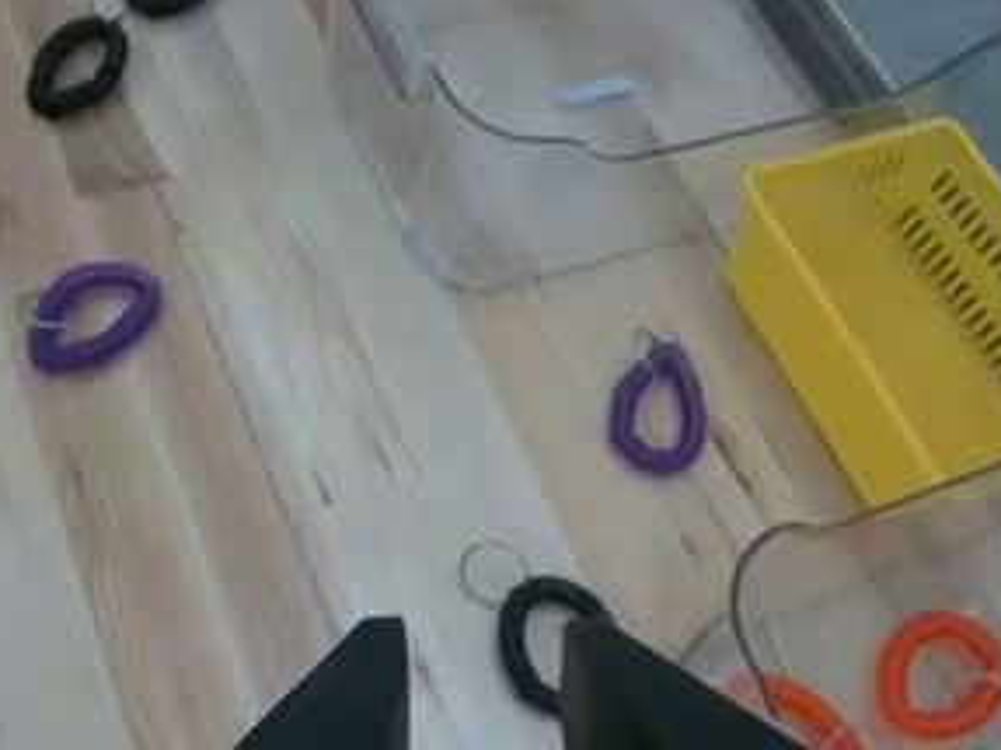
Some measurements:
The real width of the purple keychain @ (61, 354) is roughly 4.6cm.
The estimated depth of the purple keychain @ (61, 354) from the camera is 43.0cm.
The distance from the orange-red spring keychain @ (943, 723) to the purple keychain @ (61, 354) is 35.3cm.
